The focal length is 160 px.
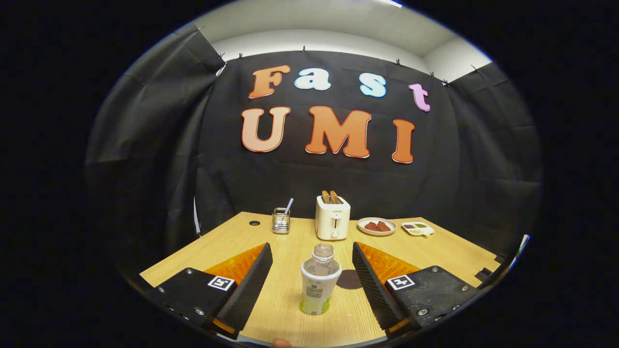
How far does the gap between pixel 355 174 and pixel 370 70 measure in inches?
34.39

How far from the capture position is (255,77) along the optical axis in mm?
774

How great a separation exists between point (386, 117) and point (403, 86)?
1.321 feet

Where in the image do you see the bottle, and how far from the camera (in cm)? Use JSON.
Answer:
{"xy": [319, 280], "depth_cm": 16.9}

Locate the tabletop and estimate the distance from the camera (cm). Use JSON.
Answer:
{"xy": [290, 241], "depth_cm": 51.7}

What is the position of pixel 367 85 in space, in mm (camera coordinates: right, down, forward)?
(341, -696, 802)

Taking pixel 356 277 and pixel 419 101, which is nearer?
pixel 356 277

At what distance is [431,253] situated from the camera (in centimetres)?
39.6

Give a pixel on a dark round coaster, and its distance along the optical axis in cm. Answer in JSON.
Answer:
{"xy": [349, 279], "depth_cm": 31.7}

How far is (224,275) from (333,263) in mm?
151

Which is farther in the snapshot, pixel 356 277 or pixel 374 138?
pixel 374 138

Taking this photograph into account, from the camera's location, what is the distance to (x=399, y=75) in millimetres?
807

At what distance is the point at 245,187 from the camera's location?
2.727 ft

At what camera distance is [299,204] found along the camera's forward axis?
842 mm

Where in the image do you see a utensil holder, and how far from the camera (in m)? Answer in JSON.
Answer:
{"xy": [281, 220], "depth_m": 0.610}

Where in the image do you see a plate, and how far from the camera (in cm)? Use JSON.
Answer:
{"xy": [377, 226], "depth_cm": 66.4}

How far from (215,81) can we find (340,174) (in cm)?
117.1

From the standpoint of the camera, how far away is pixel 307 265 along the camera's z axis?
187mm

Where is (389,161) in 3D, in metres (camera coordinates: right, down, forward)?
(0.437, -0.128, 0.842)

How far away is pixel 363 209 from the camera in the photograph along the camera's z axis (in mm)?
859

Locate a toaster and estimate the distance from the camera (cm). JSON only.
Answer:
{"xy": [332, 217], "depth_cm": 53.8}

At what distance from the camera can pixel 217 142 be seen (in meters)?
0.800

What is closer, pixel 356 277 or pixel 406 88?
pixel 356 277
